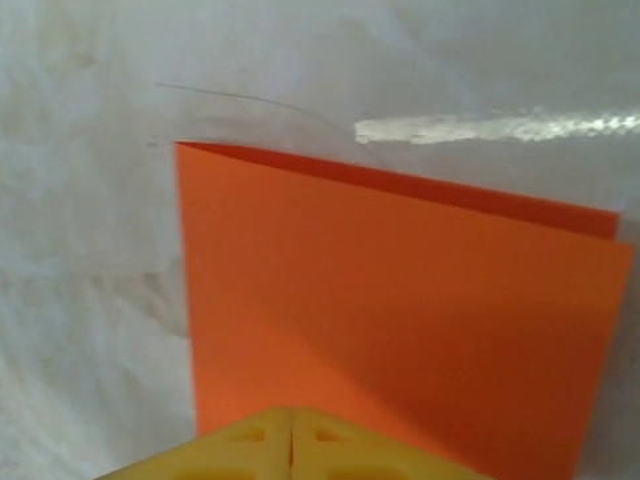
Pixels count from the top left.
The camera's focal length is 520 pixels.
[request] Of the spot at pixel column 307, row 274 and the spot at pixel column 586, row 366, which is a longer way from the camera?
[reply] the spot at pixel column 307, row 274
[request] i need the depth for the paper @ column 397, row 296
[reply] 10.1 cm
[request] I want to know how far the spot at pixel column 618, row 44 is from the camera.
[reply] 7.2 cm
[request] How far is the spot at pixel column 208, row 238 from where the picture was taken?
[reply] 13.4 cm
